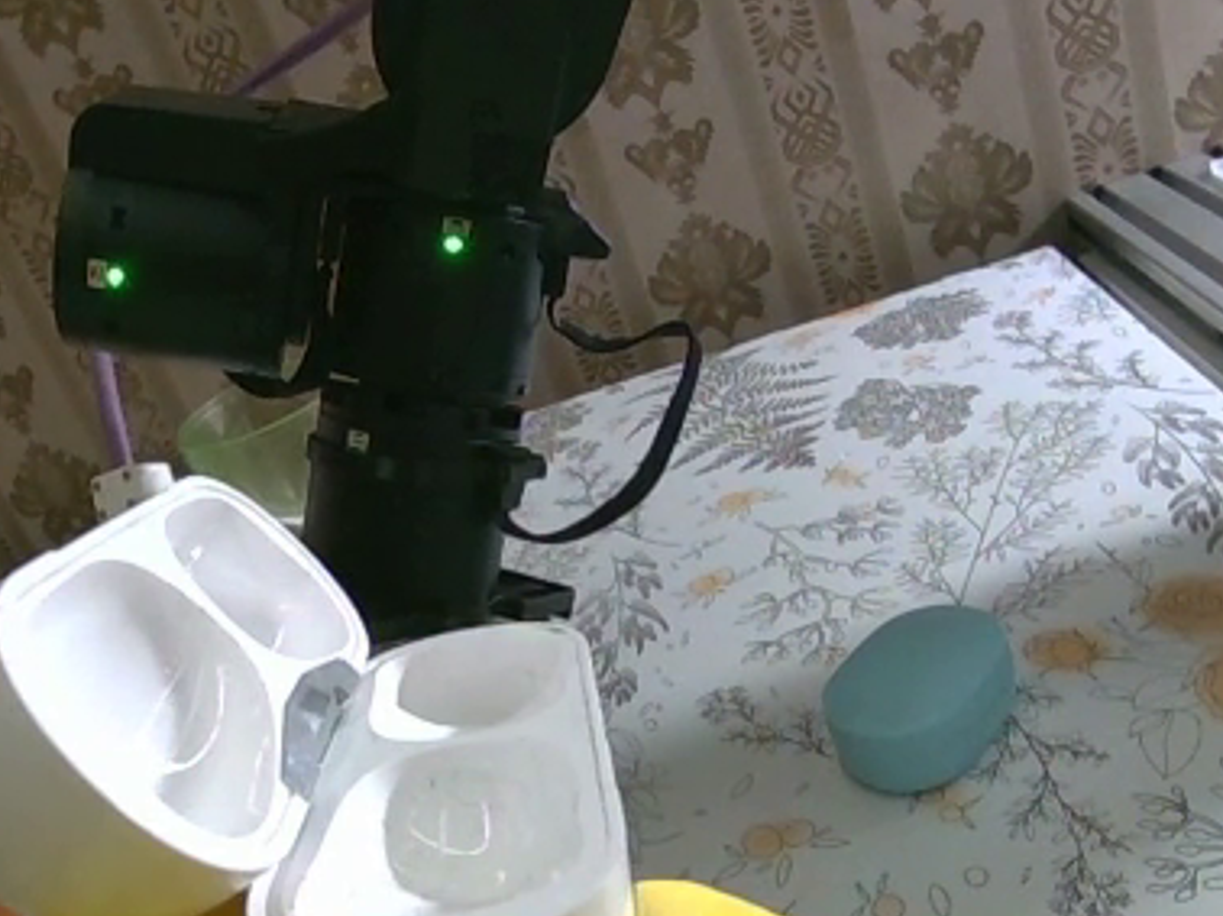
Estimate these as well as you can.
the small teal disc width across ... 2 in
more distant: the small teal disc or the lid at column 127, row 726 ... The small teal disc
